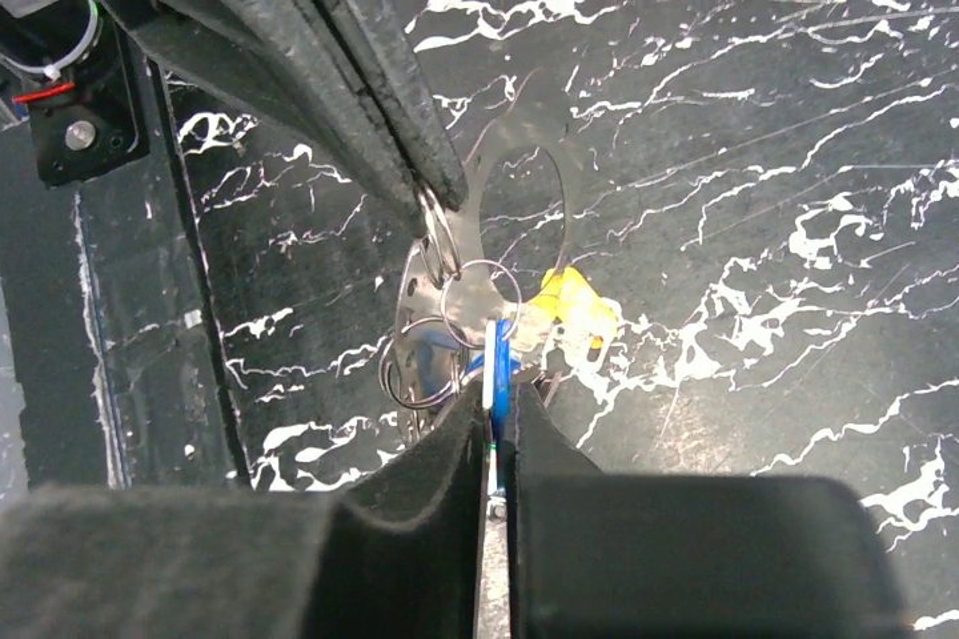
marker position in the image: not in view
